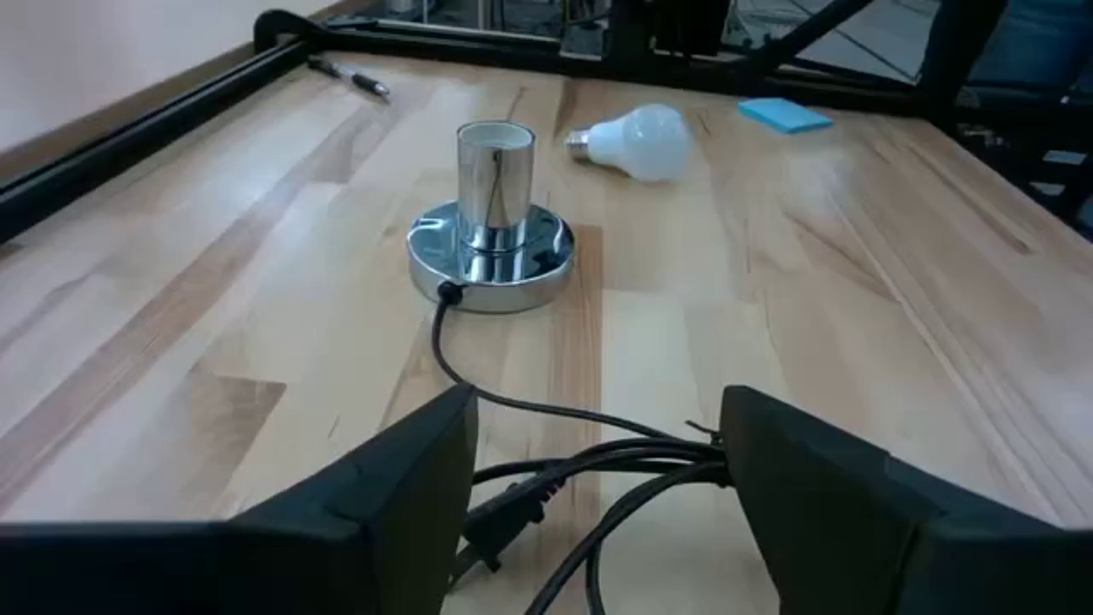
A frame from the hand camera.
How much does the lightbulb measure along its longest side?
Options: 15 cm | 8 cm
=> 8 cm
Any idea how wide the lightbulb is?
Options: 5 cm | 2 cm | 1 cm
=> 5 cm
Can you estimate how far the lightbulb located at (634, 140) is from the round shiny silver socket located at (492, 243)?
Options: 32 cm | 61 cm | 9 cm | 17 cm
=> 17 cm
